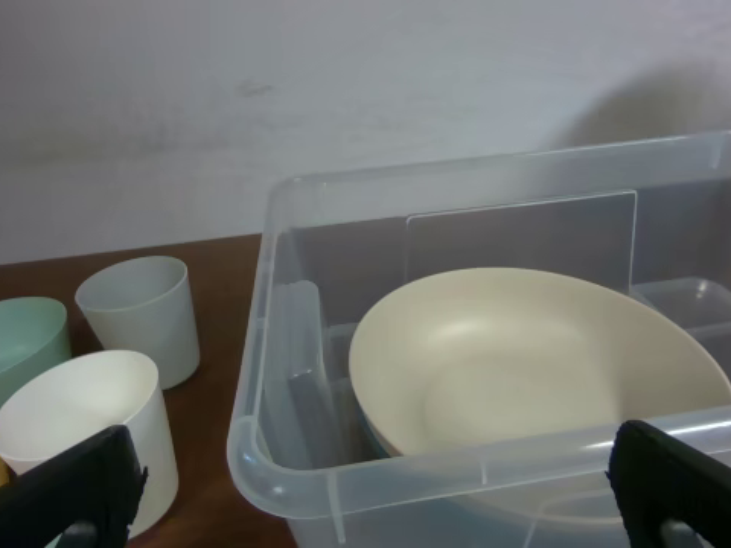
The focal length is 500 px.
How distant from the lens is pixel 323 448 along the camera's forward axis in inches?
10.92

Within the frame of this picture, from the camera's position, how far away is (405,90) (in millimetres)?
571

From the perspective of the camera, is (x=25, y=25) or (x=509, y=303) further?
(x=25, y=25)

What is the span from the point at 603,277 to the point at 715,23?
1.268ft

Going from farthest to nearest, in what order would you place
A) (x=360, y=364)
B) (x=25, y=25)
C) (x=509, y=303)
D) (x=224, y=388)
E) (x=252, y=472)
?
(x=25, y=25) > (x=224, y=388) > (x=509, y=303) > (x=360, y=364) > (x=252, y=472)

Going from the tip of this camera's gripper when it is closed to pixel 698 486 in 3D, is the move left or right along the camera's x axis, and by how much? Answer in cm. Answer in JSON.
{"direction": "right", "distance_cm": 4.6}

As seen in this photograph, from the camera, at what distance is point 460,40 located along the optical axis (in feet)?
1.808

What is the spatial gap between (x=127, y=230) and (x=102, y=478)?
1.971 feet

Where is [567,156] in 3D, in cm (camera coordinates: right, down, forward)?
(15.5, -9.1, 37.4)

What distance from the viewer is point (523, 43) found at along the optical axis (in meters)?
0.557

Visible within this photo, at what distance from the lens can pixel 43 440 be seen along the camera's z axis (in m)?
0.265

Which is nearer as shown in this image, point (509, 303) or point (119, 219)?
point (509, 303)

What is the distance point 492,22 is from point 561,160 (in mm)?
258

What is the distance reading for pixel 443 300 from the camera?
1.144 ft

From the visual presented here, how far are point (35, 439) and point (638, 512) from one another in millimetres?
285

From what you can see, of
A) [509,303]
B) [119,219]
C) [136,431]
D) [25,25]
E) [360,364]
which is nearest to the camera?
[136,431]

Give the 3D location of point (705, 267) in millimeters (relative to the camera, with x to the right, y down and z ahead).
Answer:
(302, -6, 426)

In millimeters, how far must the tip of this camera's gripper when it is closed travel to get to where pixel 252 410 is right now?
83

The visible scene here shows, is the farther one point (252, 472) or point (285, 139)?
point (285, 139)

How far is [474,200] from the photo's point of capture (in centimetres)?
38.2

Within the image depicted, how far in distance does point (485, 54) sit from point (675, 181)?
0.270 m

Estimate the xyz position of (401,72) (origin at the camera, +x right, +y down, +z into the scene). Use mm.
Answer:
(41, -230, 561)

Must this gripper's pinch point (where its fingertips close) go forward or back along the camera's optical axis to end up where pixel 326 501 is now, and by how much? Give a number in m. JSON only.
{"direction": "forward", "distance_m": 0.055}

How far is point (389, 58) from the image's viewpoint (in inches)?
21.79

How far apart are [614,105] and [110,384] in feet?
2.018

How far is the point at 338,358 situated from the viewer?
1.258ft

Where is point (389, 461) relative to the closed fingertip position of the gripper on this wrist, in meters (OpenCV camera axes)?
(0.005, 0.024, 0.057)
